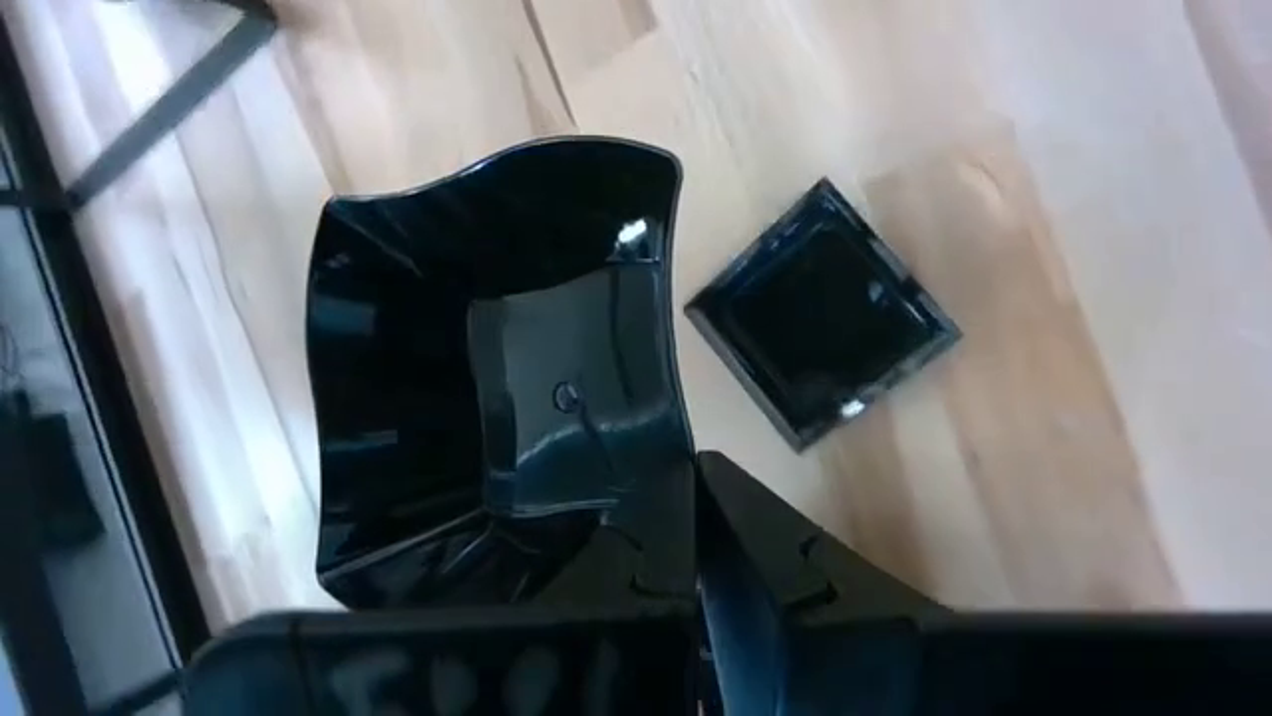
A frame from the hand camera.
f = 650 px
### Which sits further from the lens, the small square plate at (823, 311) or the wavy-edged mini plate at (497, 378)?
small square plate

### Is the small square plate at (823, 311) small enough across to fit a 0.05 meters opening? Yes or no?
no

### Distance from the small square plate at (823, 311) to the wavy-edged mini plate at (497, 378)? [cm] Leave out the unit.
10.8

